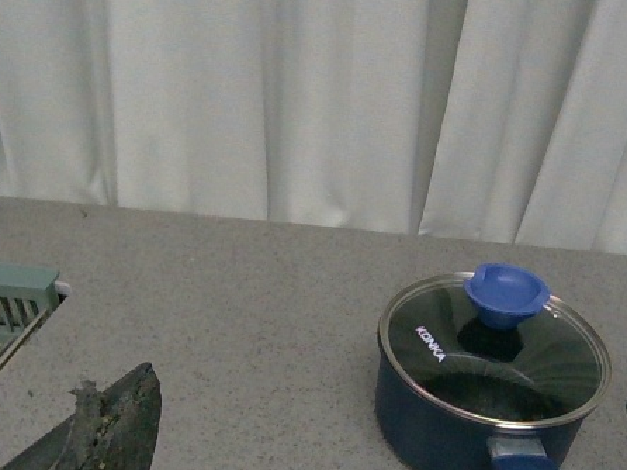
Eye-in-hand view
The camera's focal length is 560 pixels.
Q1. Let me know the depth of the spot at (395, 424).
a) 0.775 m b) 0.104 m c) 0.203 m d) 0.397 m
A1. d) 0.397 m

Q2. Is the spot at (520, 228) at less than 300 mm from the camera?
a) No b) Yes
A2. a) No

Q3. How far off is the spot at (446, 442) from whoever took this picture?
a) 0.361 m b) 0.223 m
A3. a) 0.361 m

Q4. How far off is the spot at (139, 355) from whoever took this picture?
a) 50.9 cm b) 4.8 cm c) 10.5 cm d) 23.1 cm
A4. a) 50.9 cm

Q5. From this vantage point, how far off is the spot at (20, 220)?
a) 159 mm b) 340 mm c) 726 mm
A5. c) 726 mm

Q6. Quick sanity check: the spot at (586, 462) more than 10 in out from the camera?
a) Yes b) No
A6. a) Yes

